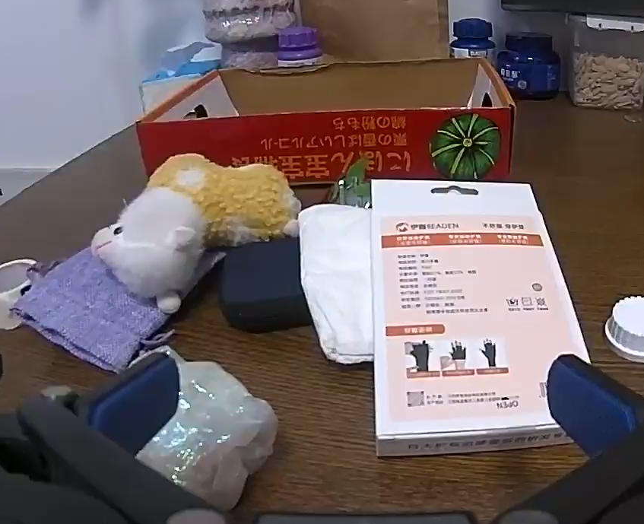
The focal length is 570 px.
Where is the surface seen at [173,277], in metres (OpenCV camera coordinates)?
(-0.083, 0.010, 0.310)

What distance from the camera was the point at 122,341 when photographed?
302mm

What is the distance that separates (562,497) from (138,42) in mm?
1027

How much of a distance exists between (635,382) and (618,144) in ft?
1.245

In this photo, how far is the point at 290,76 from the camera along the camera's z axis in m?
0.658

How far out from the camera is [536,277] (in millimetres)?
262

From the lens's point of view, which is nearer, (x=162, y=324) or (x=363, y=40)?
(x=162, y=324)

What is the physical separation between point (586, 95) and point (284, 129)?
42.5cm

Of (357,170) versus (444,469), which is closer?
(444,469)

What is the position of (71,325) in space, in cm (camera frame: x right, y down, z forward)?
(-14.5, 3.8, 30.4)

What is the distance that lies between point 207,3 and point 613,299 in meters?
0.660

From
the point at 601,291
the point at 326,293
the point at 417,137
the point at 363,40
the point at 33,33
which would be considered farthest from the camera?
the point at 33,33

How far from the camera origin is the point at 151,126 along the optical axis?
475 millimetres

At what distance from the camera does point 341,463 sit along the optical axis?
23.1 centimetres

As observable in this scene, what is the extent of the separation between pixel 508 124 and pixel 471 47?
33.0cm

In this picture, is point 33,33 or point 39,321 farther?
point 33,33

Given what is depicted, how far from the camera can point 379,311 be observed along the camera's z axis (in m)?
0.255

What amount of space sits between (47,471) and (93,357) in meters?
0.241

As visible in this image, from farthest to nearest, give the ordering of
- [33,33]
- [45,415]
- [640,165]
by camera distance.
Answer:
[33,33] → [640,165] → [45,415]

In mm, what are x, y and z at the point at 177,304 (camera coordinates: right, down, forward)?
(-84, 25, 323)

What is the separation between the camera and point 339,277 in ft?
0.971

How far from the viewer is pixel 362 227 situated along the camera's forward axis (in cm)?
32.2

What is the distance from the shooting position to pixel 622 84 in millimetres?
619
